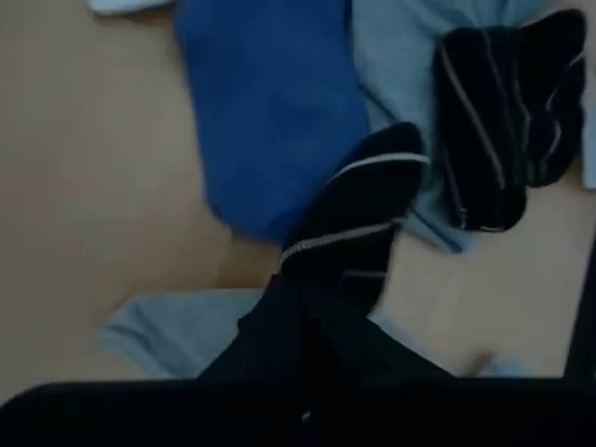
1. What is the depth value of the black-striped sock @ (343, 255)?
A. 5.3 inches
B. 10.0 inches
A.
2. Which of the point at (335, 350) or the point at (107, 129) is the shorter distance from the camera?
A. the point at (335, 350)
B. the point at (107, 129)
A.
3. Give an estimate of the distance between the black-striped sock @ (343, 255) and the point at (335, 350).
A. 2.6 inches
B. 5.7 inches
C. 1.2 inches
A.
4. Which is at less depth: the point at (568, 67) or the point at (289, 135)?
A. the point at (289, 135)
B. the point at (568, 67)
A.
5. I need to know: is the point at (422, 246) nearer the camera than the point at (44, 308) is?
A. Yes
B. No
B.
